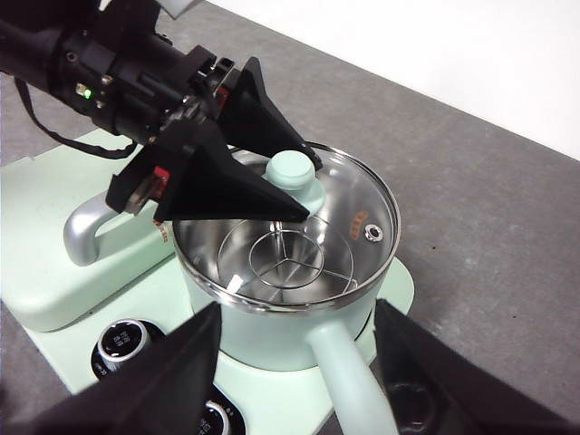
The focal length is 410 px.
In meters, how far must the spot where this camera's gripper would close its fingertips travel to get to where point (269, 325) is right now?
0.131

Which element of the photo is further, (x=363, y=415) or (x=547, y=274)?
(x=547, y=274)

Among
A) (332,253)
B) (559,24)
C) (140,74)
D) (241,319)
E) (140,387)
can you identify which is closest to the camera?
(140,387)

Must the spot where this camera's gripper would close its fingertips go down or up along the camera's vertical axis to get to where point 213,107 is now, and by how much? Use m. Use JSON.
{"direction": "up", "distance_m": 0.091}

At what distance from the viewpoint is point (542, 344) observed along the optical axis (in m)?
0.383

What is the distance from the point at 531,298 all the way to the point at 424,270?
0.353ft

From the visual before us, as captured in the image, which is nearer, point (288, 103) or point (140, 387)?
point (140, 387)

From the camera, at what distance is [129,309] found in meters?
0.324

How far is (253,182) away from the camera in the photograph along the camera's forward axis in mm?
222

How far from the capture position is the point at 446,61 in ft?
2.087

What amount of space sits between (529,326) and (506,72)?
37.4 cm

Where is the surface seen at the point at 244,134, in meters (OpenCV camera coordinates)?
(-0.037, -0.057, 0.286)

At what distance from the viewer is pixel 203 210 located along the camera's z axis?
22.6cm

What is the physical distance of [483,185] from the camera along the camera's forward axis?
0.537m

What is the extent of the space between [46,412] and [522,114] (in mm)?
676

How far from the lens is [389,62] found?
70.4cm

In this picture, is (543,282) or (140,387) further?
(543,282)

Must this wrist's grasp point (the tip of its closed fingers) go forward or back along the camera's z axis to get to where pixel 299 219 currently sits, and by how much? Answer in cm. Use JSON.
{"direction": "forward", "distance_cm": 12.4}

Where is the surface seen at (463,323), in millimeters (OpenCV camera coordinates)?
(160, 104, 394)

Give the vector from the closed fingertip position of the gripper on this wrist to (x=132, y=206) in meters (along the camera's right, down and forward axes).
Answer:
(-0.085, -0.035, 0.086)

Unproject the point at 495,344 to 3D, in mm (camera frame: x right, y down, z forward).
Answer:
(183, 119, 381)

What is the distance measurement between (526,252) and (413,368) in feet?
1.434

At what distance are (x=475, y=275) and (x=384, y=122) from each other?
0.284 m

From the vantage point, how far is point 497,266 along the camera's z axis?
17.51 inches

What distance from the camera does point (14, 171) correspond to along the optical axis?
0.381m

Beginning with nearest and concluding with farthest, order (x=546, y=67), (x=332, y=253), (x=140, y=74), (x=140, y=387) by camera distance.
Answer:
(x=140, y=387) → (x=140, y=74) → (x=332, y=253) → (x=546, y=67)

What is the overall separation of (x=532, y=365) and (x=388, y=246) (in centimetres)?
21.0
